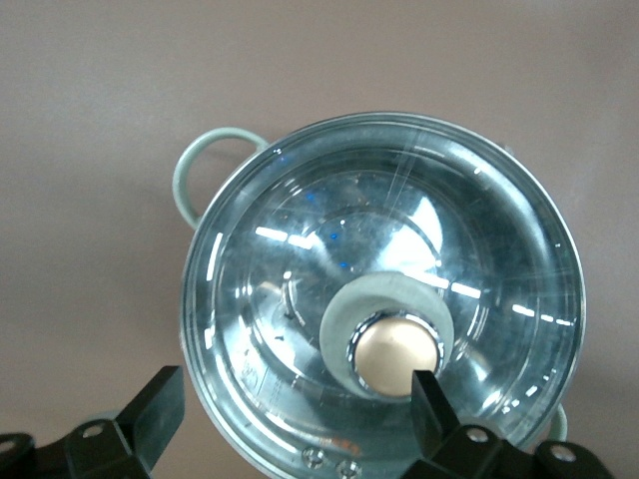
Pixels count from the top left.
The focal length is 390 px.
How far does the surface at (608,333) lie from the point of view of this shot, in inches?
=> Estimated at 14.4 inches.
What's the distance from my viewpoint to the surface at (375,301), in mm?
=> It's 187 millimeters away.
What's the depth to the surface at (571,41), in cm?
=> I'd say 34.2 centimeters.
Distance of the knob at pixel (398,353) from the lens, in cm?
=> Looks like 17.0 centimeters.
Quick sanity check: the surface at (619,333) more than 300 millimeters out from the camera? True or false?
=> true
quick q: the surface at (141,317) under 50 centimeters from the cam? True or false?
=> true
